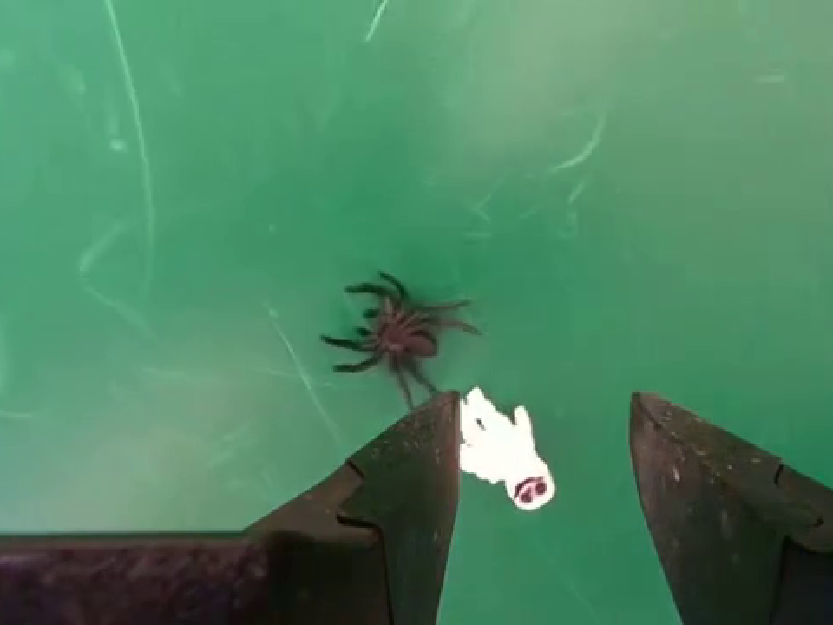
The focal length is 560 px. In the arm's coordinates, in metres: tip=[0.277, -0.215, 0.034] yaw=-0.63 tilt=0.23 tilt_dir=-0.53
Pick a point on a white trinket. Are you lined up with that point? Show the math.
White trinket: pixel (504, 447)
Where the gripper would land: (503, 349)
Error right in the image ≈ -0.002 m
Error up in the image ≈ -0.025 m
Image right, in the arm's axes = (cos(yaw), sin(yaw)) = (cos(-0.63), sin(-0.63)) = (0.808, -0.589)
Image up, in the arm's axes = (-sin(yaw), cos(yaw)) = (0.589, 0.808)
Move = error right × image right + error up × image up = -0.002 × (0.808, -0.589) + (-0.025) × (0.589, 0.808) = (-0.016, -0.019) m
Goal = tip + move = (0.277, -0.215) + (-0.016, -0.019) = (0.261, -0.234) m
Distance to move = √((-0.016)² + (-0.019)²) = 0.025 m
Lined up (within 0.02 m)? 0.025 ≥ 0.02, so no
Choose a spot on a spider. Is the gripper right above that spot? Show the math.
Spider: pixel (398, 334)
Where the gripper would land: (503, 349)
Error right in the image ≈ -0.027 m
Error up in the image ≈ 0.006 m
Image right, in the arm's axes = (cos(yaw), sin(yaw)) = (cos(-0.63), sin(-0.63)) = (0.808, -0.589)
Image up, in the arm's axes = (-sin(yaw), cos(yaw)) = (0.589, 0.808)
Move = error right × image right + error up × image up = -0.027 × (0.808, -0.589) + 0.006 × (0.589, 0.808) = (-0.018, 0.021) m
Goal = tip + move = (0.277, -0.215) + (-0.018, 0.021) = (0.259, -0.194) m
Distance to move = √((-0.018)² + 0.021²) = 0.028 m
Lined up (within 0.02 m)? 0.028 ≥ 0.02, so no
